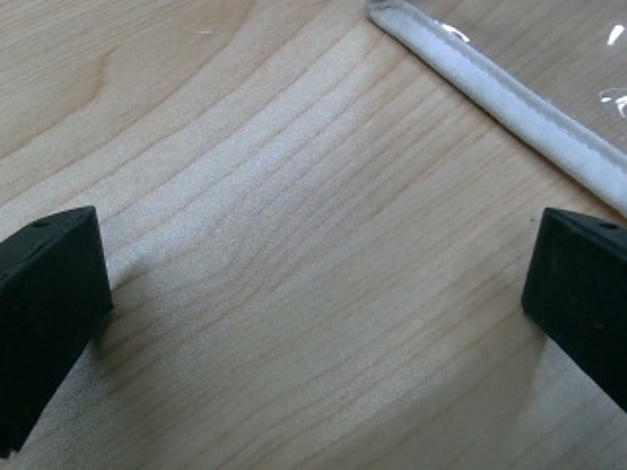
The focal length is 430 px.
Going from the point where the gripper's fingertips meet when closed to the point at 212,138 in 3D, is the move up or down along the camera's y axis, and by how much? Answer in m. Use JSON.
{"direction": "up", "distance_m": 0.021}

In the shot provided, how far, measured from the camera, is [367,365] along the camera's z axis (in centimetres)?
9.3

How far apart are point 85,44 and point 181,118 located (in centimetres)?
4.0

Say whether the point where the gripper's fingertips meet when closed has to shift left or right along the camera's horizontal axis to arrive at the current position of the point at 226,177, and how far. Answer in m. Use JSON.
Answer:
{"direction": "left", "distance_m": 0.020}

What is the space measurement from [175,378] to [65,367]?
0.024 metres

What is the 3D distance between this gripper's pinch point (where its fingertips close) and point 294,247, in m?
0.010

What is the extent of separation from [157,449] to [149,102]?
0.087 metres

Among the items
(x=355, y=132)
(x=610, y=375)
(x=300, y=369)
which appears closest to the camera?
(x=610, y=375)

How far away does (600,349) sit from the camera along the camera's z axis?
72mm

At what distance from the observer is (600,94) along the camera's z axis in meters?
0.125

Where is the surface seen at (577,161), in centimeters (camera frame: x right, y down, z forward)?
(6.5, -1.8, 10.9)

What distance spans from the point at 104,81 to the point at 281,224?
0.217 feet

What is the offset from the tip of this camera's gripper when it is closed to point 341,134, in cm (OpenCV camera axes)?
(1.0, -2.3, 0.7)

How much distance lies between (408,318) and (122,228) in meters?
0.071

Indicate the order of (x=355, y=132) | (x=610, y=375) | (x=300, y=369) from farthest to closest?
(x=355, y=132) → (x=300, y=369) → (x=610, y=375)

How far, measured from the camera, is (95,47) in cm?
12.0

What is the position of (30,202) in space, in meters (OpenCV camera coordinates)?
(-0.071, -0.008, 0.101)

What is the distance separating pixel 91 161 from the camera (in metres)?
0.107

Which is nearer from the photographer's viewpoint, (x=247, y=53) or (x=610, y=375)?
(x=610, y=375)

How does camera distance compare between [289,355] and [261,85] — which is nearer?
[289,355]

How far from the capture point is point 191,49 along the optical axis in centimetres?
12.2

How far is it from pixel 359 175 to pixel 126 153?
0.061 meters

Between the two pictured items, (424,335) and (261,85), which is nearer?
(424,335)

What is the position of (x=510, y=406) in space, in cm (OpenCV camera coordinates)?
(4.1, 3.6, 9.2)

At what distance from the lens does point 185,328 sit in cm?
9.3

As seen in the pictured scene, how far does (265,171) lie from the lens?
4.30 inches

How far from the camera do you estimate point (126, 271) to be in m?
0.097
